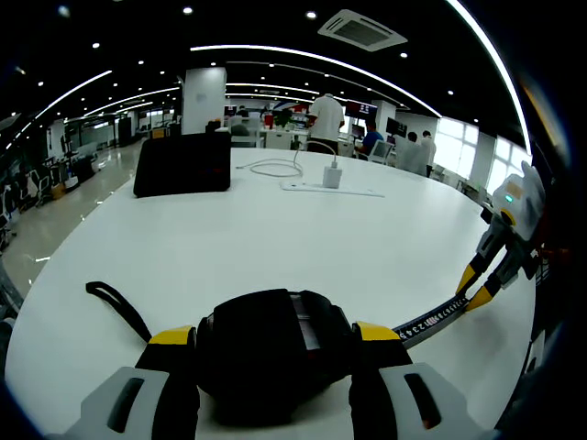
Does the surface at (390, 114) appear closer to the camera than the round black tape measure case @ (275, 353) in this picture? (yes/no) no
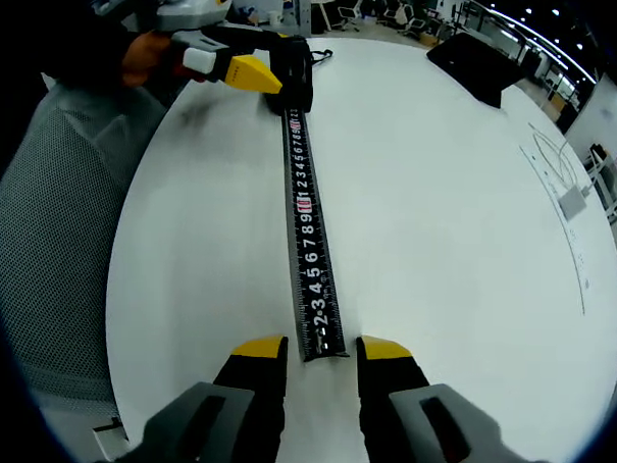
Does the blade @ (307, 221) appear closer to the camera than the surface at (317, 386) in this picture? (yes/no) no
